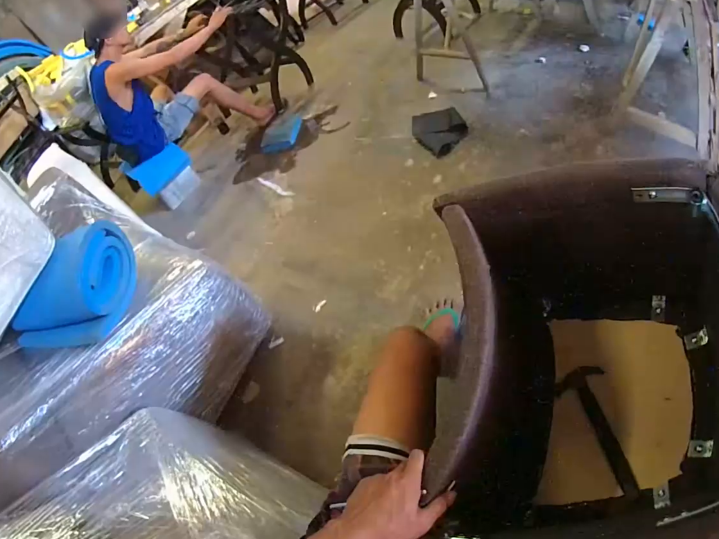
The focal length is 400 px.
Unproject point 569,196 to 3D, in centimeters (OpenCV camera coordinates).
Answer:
(31.6, -11.0, 52.8)

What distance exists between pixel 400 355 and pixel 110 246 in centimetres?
76.8

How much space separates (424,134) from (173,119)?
1.171 meters

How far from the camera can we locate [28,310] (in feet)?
2.473

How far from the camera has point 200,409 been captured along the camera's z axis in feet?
3.554

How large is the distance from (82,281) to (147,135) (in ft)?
3.571

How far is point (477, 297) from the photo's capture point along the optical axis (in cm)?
48.3

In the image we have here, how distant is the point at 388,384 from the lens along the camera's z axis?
59.1cm

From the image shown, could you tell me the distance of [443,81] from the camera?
5.792 ft

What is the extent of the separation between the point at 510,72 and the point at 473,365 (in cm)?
175.8

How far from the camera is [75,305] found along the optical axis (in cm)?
78.8

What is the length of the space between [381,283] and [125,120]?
1393 millimetres

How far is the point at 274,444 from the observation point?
107.0 cm

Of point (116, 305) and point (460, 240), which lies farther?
point (116, 305)

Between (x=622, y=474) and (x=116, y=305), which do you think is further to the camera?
(x=116, y=305)

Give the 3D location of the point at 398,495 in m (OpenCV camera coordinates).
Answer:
(0.044, 0.243, 0.375)

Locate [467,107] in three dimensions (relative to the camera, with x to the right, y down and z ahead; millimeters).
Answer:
(483, -719, 1606)

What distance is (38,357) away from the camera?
742mm

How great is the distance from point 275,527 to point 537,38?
8.732 ft

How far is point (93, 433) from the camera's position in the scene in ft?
2.431
